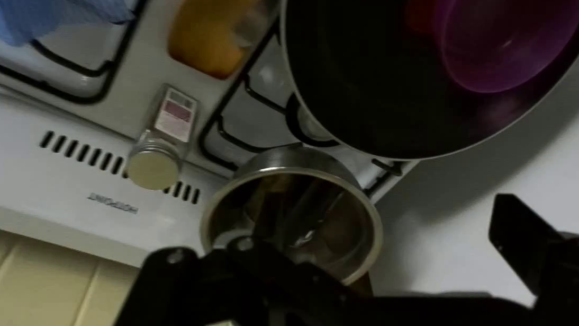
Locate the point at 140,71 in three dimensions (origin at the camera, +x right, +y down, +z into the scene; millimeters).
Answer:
(-144, -89, 387)

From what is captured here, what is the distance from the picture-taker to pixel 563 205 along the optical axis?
0.405 m

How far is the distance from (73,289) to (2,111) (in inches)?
7.52

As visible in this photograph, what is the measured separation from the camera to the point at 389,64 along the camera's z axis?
0.369 metres

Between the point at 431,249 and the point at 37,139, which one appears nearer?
the point at 37,139

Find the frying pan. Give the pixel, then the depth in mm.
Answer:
(372, 77), 373 mm

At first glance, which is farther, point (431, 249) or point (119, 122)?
point (431, 249)

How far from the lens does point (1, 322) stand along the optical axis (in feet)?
1.229

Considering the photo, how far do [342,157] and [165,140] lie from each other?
0.746 feet

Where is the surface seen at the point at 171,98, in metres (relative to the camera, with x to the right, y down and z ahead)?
(-0.112, -0.061, 0.377)

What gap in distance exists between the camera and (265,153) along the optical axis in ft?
1.239

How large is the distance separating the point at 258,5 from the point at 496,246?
27.5 centimetres

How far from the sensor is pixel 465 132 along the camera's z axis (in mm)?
381

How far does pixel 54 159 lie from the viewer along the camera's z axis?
38.3 centimetres

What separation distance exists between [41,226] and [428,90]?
38.9cm

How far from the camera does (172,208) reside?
0.425 metres

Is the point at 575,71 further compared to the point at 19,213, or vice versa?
the point at 575,71

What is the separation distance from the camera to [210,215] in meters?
0.365
